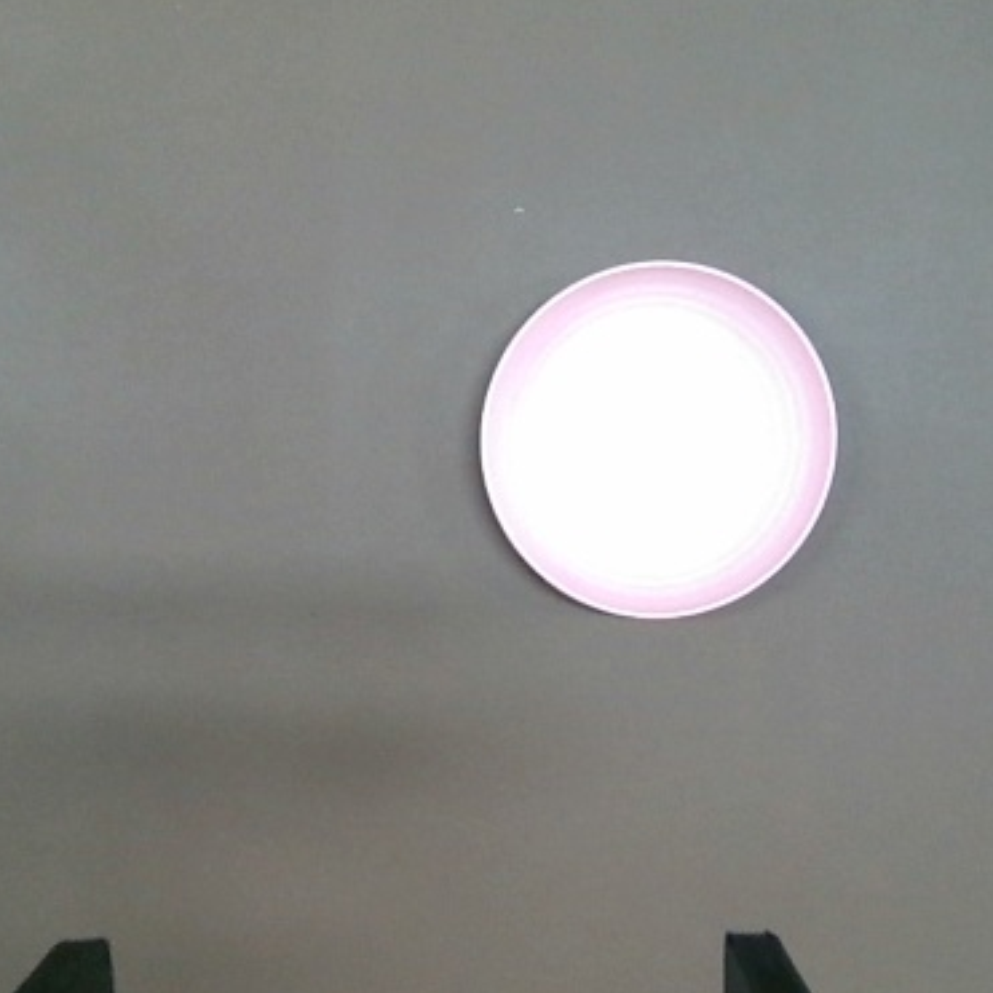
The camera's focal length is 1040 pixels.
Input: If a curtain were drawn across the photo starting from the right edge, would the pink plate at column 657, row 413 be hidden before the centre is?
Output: yes
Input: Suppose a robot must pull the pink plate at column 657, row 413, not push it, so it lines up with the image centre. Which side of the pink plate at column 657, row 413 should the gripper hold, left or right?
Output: left
